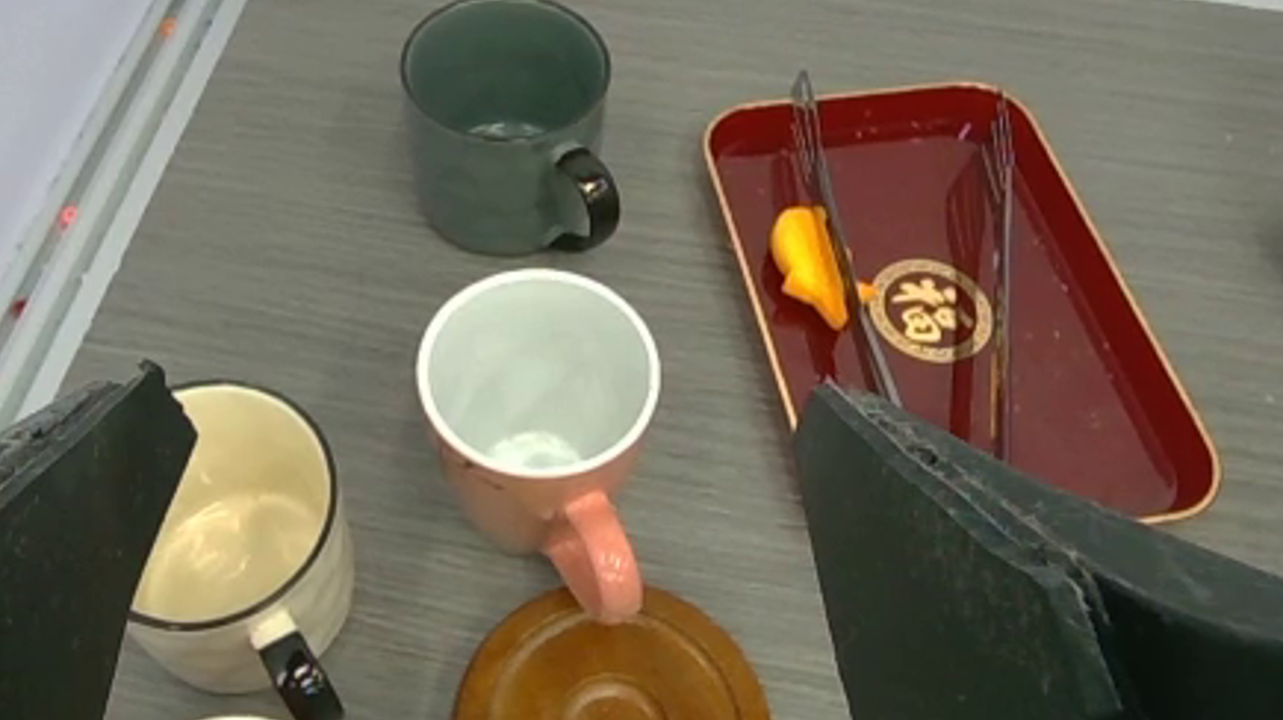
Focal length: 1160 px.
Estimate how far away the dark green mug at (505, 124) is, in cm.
48.6
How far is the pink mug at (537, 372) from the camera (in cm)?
42.1
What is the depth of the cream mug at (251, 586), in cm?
40.1
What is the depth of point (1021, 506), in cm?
9.9
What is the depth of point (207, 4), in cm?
66.7
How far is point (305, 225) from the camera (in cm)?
55.1
